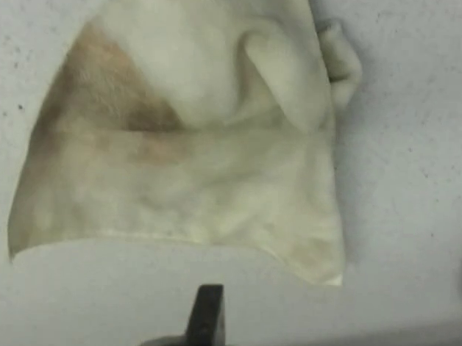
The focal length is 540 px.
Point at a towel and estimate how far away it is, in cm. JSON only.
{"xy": [180, 145], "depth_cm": 37.4}
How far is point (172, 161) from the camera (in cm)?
38.5
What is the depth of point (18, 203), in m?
0.390
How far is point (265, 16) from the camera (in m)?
0.311
